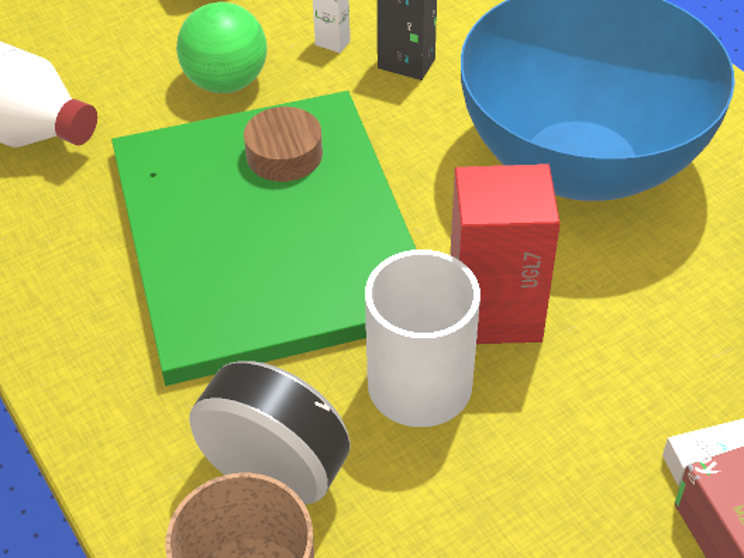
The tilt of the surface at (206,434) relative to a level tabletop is 90 degrees.
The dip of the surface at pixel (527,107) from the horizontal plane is 45 degrees.
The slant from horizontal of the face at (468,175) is 0 degrees.
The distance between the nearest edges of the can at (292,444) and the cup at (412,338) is 1.8 in.
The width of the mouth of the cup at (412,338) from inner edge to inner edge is 2.2 in.
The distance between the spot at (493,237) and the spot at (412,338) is 3.0 in.
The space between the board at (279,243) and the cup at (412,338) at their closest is 0.4 in.
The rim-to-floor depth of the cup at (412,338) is 3.1 in.
